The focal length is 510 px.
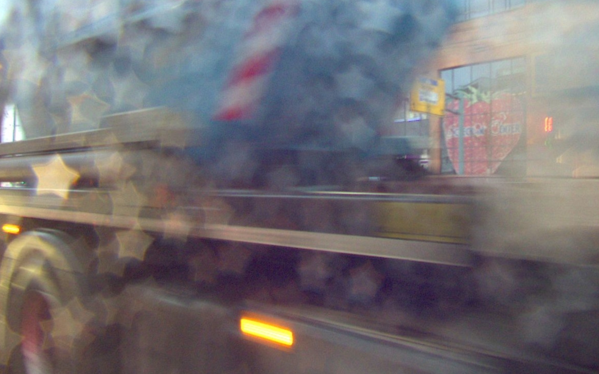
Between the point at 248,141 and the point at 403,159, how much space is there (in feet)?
4.96

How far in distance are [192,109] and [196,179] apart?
0.54 metres

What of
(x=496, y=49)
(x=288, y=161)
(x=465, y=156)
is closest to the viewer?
(x=496, y=49)

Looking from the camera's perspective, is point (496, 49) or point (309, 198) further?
point (309, 198)

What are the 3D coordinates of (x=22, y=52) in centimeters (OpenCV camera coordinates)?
(-194, -92, 364)

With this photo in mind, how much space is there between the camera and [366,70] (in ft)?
10.1

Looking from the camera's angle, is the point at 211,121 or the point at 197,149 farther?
the point at 197,149

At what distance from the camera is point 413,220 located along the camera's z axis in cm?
397

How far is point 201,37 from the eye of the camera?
8.22 ft

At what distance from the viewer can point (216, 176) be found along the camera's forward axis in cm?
231

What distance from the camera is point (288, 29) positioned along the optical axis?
2.48 meters

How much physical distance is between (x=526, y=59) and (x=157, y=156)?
1.58 m

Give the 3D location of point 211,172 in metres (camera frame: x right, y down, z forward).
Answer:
(-0.40, -0.06, 2.33)

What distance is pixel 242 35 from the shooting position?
2.37 meters

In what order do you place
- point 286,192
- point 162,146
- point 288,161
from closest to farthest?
point 162,146
point 286,192
point 288,161

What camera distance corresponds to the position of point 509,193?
1.94 meters

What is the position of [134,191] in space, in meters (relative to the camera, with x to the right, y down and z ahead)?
(-0.98, 0.02, 3.08)

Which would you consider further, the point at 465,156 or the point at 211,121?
the point at 211,121

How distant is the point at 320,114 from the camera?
299 cm

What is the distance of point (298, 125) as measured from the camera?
110 inches

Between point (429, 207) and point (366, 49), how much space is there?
4.51ft

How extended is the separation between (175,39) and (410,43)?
4.66 ft

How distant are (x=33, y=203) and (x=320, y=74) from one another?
1867mm
